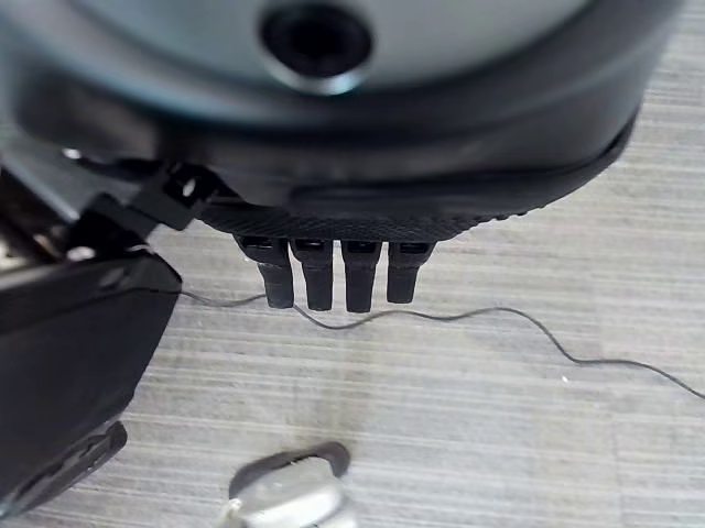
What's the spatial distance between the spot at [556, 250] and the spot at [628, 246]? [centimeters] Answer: 11.9 cm
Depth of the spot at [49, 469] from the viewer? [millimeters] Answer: 71 mm
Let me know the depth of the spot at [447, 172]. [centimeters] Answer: 6.3 cm
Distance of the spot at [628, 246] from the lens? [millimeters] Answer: 586 mm
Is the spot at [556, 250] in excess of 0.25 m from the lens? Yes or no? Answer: yes
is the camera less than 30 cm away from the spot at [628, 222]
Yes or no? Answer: no
